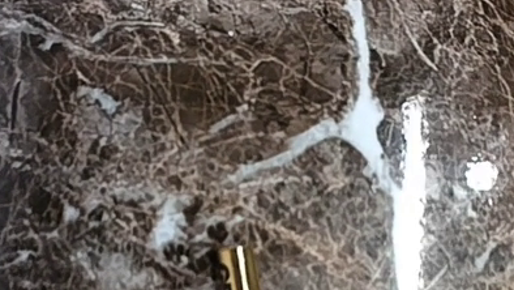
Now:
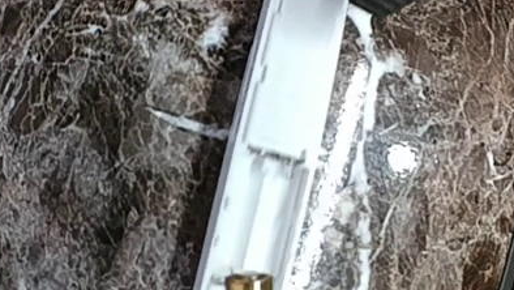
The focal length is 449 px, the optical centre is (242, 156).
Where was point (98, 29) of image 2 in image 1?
[30, 254]
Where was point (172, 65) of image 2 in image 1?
[125, 283]
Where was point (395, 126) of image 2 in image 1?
[444, 270]
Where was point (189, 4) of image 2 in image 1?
[127, 195]
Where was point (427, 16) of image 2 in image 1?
[453, 95]
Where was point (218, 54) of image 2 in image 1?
[178, 253]
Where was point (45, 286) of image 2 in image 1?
out of view
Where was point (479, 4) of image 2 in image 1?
out of view
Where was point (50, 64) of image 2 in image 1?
out of view
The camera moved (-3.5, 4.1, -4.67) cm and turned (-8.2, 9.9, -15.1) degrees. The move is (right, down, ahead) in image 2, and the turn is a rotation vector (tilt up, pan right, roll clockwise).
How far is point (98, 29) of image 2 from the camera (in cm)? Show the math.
Same point in image 1: (30, 254)
Lens distortion: too large to triangulate
Depth ~ 16.2 cm
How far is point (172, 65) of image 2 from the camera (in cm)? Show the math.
Same point in image 1: (125, 283)
Lens distortion: too large to triangulate
Depth ~ 16.6 cm
